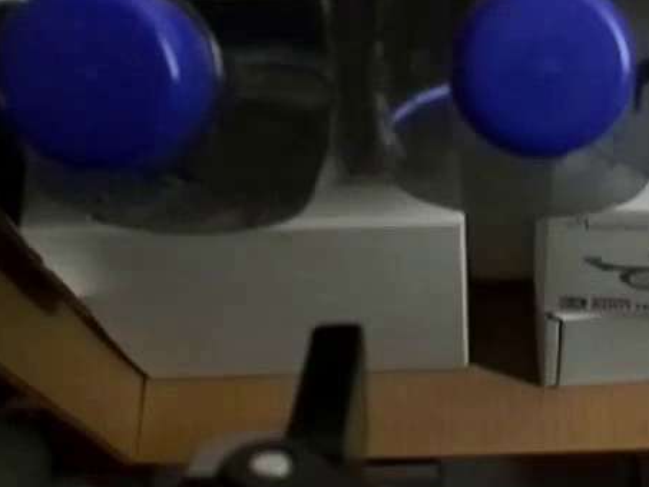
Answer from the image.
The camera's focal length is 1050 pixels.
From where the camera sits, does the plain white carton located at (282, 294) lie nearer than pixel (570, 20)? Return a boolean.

False

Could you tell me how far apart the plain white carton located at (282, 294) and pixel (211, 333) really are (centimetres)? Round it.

5 centimetres

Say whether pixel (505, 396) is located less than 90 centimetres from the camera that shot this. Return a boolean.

True

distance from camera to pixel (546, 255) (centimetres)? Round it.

36 centimetres

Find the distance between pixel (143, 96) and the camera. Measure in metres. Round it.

0.16 metres

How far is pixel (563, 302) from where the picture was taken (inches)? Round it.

15 inches

